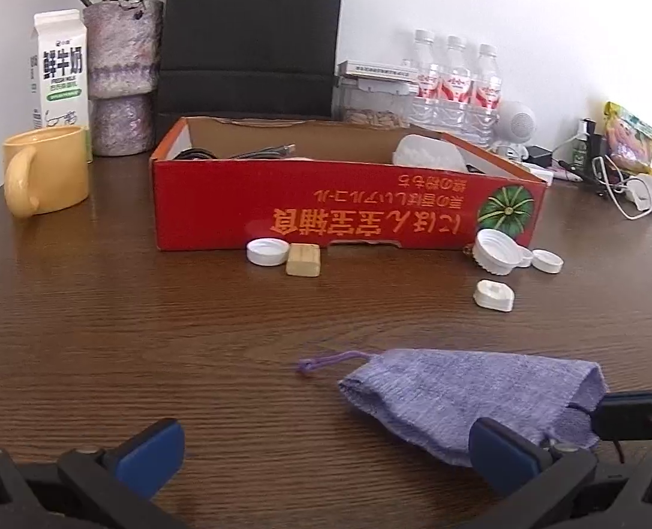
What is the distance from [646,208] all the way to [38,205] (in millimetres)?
971

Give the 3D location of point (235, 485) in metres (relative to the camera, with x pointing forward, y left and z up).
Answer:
(0.152, 0.035, -0.083)

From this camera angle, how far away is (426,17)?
2.292ft

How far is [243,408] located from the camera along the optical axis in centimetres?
19.0

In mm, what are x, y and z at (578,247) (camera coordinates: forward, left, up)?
(437, -276, 24)

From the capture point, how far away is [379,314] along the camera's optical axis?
0.897 ft

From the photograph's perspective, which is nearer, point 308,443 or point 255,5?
point 308,443

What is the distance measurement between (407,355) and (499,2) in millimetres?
792

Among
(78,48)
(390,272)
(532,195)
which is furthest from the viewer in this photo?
(78,48)

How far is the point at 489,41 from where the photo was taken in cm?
73.1

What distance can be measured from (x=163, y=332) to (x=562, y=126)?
90.0cm

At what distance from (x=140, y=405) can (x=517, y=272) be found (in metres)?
0.303

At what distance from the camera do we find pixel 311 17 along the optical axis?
576 millimetres

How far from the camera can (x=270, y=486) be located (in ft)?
0.504

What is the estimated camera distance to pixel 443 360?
19.2cm

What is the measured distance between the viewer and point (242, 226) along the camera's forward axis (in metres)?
0.329

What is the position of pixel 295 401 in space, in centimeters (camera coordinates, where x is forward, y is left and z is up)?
(19.8, 1.4, -6.2)

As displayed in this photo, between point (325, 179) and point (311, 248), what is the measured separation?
2.02 inches

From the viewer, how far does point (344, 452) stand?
17.3 cm

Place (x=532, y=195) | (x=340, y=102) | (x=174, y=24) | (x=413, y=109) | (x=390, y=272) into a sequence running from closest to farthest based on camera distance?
(x=390, y=272) < (x=532, y=195) < (x=174, y=24) < (x=340, y=102) < (x=413, y=109)

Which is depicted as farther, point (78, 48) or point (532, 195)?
point (78, 48)

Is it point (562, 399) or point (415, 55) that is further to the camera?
point (415, 55)

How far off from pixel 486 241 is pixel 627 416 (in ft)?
0.673
